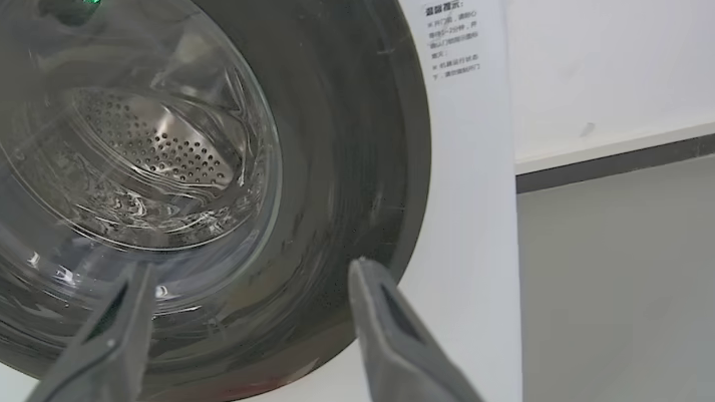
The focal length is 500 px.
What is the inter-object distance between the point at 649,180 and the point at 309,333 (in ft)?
2.838

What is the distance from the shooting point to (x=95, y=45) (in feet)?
1.179

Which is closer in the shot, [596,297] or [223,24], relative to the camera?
[223,24]

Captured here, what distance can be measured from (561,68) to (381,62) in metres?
0.755

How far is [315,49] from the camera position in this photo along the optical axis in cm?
30.2

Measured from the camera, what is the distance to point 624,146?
105.2 centimetres

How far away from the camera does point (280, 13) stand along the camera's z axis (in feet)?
0.965

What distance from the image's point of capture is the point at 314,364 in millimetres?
424

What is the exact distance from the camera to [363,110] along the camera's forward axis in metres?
0.317

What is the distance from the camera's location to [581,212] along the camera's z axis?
1.015m

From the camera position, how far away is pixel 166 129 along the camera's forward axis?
41.1 centimetres

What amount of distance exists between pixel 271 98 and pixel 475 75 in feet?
0.439

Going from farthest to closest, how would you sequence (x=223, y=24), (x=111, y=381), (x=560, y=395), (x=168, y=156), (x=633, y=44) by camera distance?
(x=633, y=44), (x=560, y=395), (x=168, y=156), (x=223, y=24), (x=111, y=381)

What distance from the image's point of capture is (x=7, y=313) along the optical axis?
41.2 centimetres

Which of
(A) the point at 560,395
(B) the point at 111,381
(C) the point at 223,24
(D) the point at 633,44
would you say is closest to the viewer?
(B) the point at 111,381

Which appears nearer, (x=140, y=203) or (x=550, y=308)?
(x=140, y=203)

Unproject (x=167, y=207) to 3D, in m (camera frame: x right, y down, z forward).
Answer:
(-0.178, 0.004, 0.446)

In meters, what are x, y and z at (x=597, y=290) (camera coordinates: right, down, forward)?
(0.354, 0.137, 0.830)

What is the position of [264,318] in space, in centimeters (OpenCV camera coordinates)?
(-8.0, 10.1, 41.7)

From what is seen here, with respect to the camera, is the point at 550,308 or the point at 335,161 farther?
the point at 550,308

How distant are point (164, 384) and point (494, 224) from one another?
12.71 inches

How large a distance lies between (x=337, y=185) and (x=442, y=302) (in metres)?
0.163

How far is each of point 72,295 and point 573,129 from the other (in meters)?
0.913
